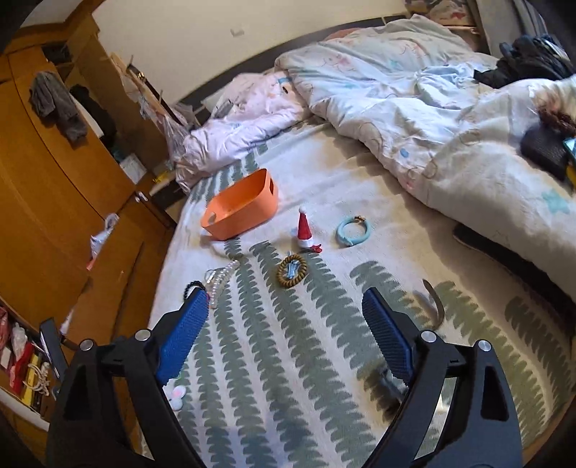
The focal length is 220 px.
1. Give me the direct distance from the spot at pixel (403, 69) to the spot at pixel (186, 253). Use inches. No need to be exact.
My estimate is 50 in.
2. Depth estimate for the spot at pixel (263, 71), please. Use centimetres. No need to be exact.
Close to 128 cm.
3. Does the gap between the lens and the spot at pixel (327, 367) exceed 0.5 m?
nope
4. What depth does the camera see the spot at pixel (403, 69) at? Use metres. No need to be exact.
The camera is 0.79 m from the spot at pixel (403, 69).
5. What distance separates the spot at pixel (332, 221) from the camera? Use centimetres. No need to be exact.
Close to 41 cm.
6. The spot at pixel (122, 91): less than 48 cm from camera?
nope
